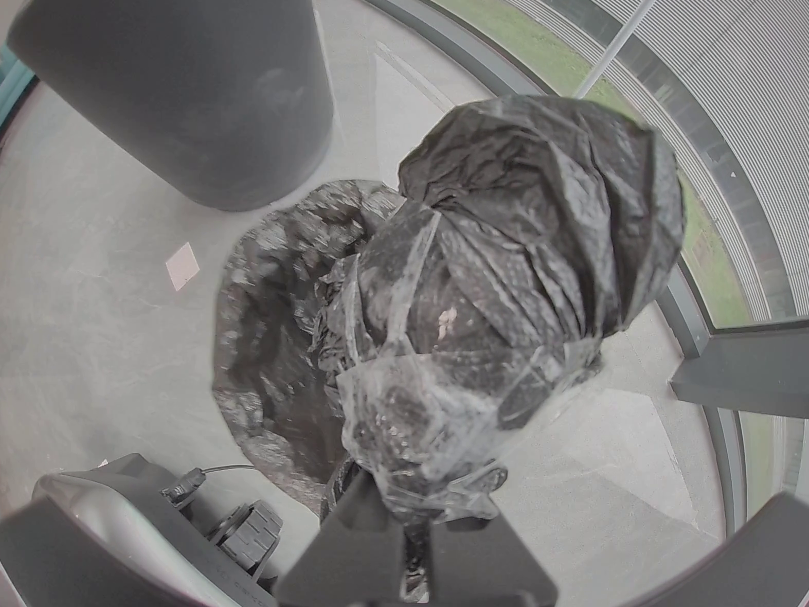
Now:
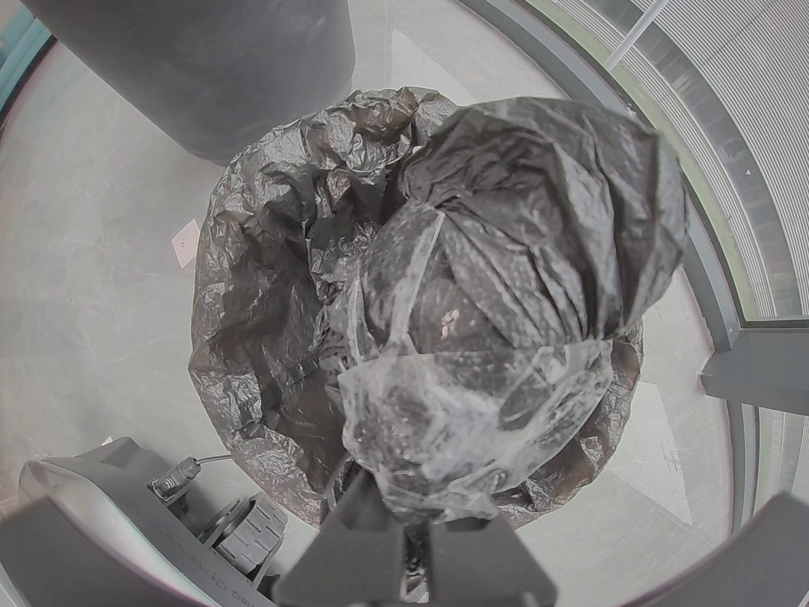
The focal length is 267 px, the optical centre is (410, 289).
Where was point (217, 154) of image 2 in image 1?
[216, 202]
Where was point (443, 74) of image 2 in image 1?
[419, 119]
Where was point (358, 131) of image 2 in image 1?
[321, 223]
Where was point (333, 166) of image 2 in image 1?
[305, 250]
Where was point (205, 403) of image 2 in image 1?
[225, 412]
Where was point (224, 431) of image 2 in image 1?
[237, 431]
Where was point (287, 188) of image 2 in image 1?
[274, 267]
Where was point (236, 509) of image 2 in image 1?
[237, 514]
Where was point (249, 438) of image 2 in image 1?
[254, 435]
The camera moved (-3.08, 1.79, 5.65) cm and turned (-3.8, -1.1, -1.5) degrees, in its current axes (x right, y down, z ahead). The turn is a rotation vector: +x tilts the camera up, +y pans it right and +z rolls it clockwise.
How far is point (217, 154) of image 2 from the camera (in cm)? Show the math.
Match in image 1: (216, 202)
Lens distortion: too large to triangulate
Depth by eye: about 29.7 cm
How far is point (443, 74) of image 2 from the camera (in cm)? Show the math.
Match in image 1: (419, 119)
Lens distortion: too large to triangulate
Depth by eye: about 38.9 cm
